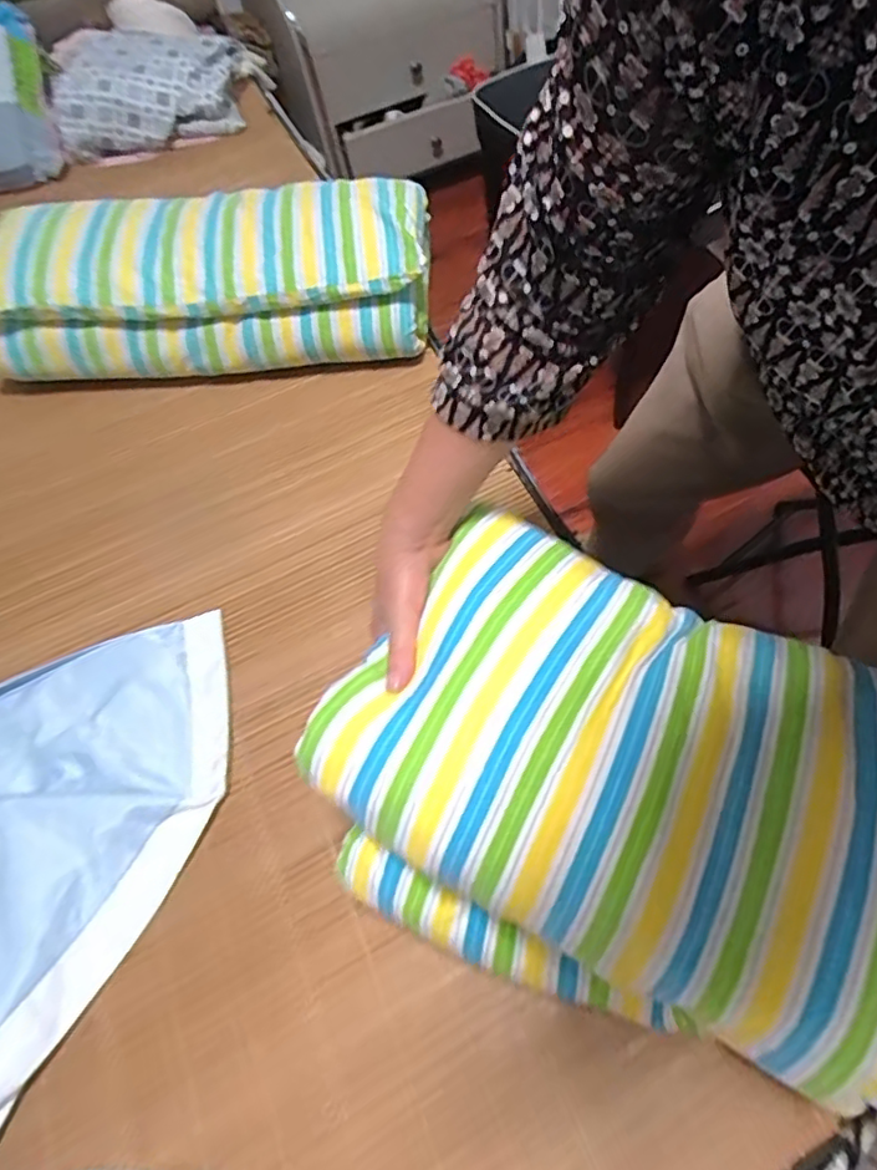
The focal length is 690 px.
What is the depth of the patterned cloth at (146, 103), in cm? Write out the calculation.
Endpoints: (50, 100), (243, 68)
Physical size ≈ 32.2 cm
Size in the image = sqrt((243 - 50)^2 + (100 - 68)^2) = 196 px
Depth = focal length * physical size / size in the image = 690 * 32.2 / 196 = 113.4 cm
